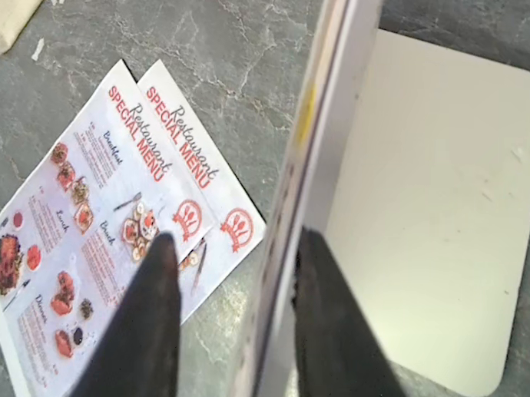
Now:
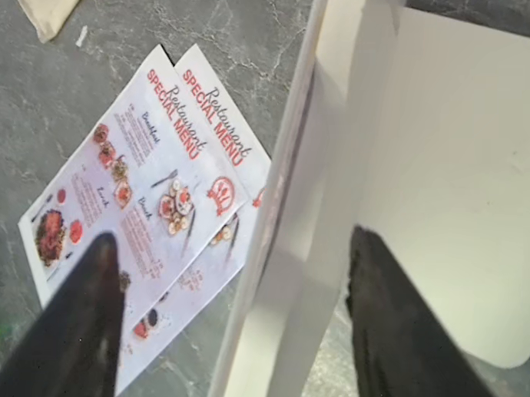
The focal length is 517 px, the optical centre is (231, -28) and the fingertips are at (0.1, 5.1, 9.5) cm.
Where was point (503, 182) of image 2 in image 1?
[473, 209]
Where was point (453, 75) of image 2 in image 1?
[424, 101]
